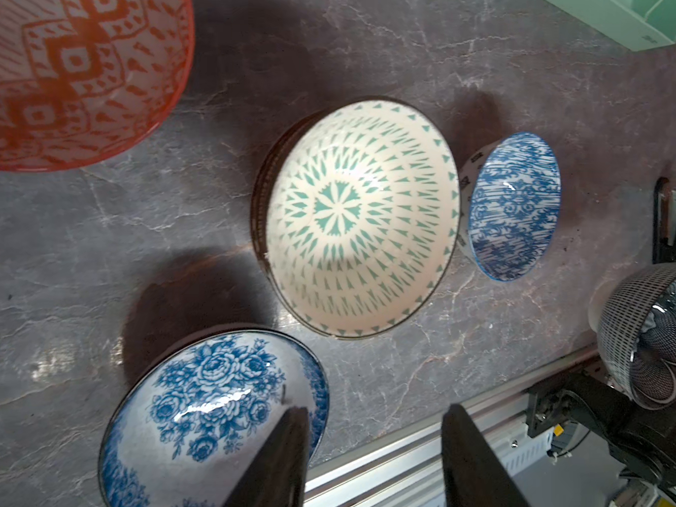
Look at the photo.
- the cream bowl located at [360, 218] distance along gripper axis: 14 cm
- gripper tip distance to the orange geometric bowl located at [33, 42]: 21 cm
